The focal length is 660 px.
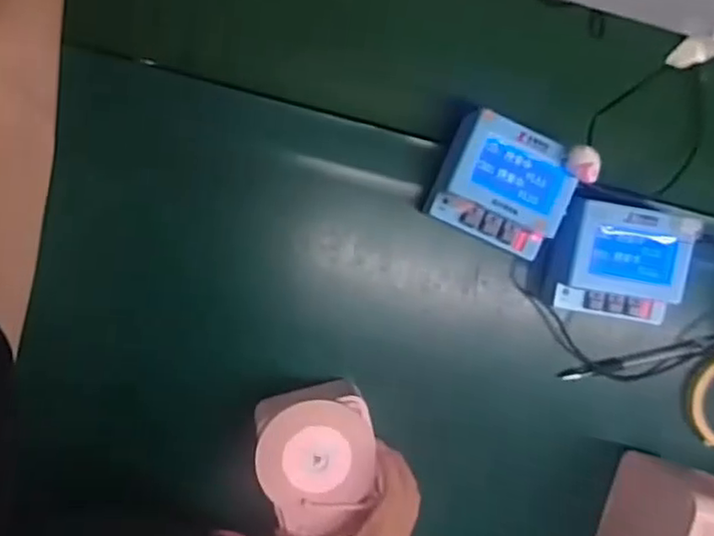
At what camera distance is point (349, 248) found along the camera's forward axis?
0.597 m

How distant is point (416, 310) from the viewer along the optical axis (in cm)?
61.3

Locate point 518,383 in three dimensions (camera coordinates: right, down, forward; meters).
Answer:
(0.145, 0.104, 0.656)

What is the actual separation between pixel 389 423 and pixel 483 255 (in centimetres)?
17.6

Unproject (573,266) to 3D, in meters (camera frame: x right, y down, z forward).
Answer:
(0.177, -0.004, 0.591)

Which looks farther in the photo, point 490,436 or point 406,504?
point 490,436

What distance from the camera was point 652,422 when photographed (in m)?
0.688

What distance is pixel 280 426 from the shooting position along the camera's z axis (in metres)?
0.558

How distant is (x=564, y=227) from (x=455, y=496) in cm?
26.8

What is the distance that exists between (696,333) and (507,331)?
187 mm

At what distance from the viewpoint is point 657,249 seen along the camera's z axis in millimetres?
602

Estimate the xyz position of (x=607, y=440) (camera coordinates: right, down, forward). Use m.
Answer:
(0.231, 0.160, 0.688)

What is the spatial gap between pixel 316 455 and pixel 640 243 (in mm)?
328

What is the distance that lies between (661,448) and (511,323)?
19.2 centimetres

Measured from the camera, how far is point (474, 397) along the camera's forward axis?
648 mm

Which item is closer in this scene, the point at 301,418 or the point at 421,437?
the point at 301,418

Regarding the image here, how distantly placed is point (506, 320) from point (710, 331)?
0.652 feet

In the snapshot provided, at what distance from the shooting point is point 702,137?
66.2 cm

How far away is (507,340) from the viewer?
64.4 centimetres

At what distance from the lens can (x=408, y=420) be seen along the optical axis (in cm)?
63.5
